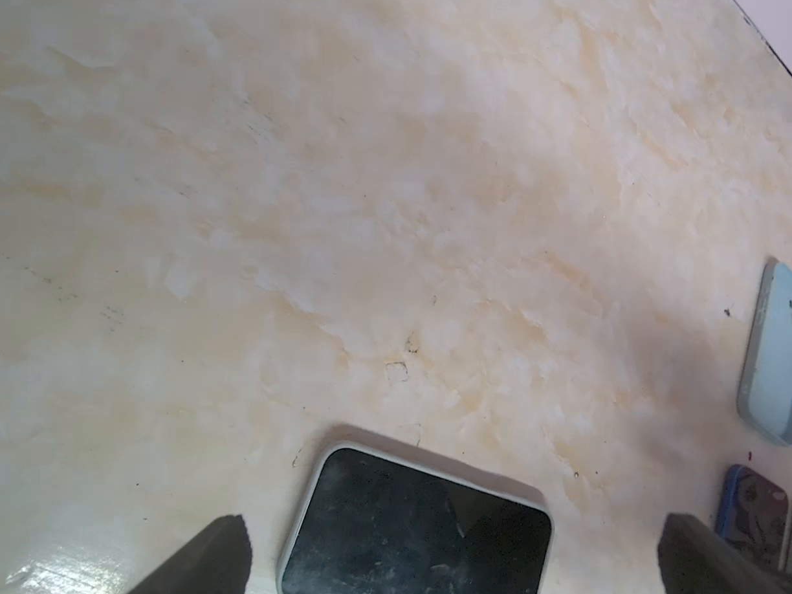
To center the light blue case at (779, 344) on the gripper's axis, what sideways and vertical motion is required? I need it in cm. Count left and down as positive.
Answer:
[-30.6, 13.1]
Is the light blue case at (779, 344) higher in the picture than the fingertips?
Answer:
yes
